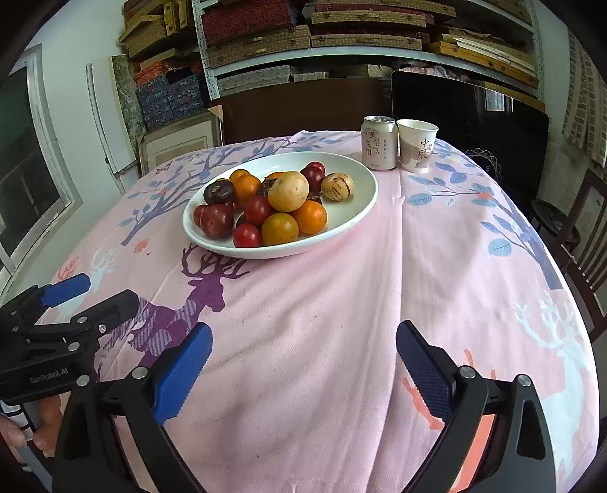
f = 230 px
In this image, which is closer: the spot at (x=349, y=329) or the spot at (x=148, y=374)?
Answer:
The spot at (x=148, y=374) is closest.
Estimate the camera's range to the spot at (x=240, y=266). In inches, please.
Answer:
It's 9.4 in away.
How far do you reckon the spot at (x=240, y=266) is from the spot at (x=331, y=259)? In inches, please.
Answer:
It's about 3.7 in.
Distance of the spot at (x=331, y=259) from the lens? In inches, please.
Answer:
Somewhere near 9.2 in.
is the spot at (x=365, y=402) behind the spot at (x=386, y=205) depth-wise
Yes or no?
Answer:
No.
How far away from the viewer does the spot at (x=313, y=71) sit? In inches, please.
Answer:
I'd say 37.4 in.
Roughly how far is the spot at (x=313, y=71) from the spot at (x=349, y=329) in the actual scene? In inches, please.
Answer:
51.5 in
